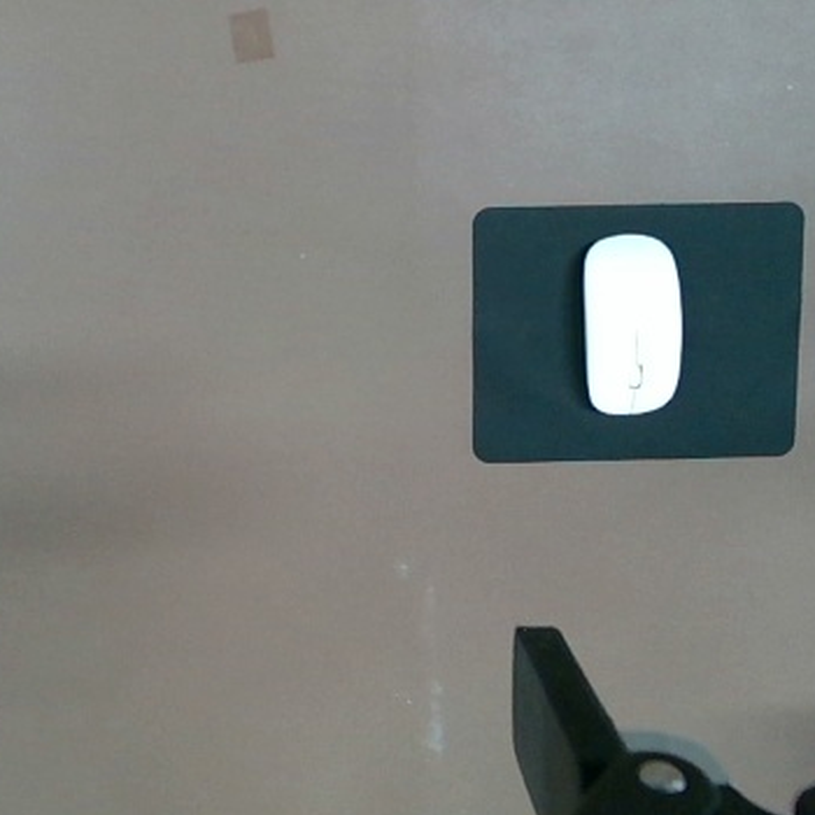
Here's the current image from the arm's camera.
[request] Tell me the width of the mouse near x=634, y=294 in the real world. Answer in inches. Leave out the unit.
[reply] 2.3
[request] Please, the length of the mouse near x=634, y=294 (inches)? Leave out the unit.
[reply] 4.4
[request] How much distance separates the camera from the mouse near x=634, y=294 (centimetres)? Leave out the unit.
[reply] 54.8
